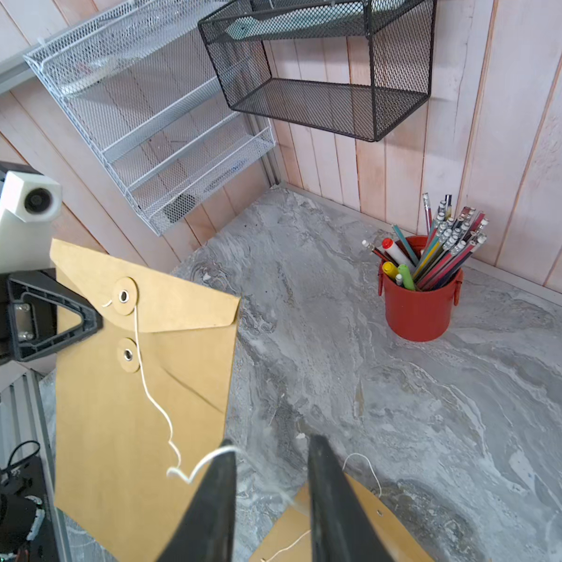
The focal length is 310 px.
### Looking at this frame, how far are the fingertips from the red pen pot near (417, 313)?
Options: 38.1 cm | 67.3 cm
38.1 cm

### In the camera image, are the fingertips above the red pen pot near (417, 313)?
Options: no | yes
no

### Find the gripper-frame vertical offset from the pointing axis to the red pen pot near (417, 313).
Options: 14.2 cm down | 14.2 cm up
14.2 cm down

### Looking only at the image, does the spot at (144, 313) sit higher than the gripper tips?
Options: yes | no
yes

